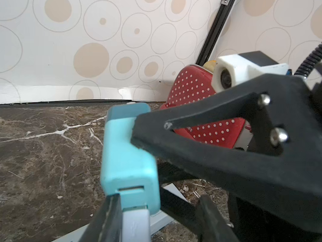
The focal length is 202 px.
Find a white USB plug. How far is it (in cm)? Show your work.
Pixel: (136, 232)
Edge pixels: (121, 241), (150, 240)
Size in pixels = sqrt((150 - 121)**2 + (241 - 240)**2) = 29 px
Actual size ~ 1.3 cm
Depth = focal length * actual size / size in pixels = 202 * 1.3 / 29 = 9.1 cm
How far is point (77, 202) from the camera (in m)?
0.318
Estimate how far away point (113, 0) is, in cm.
53.4
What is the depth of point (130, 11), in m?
0.577
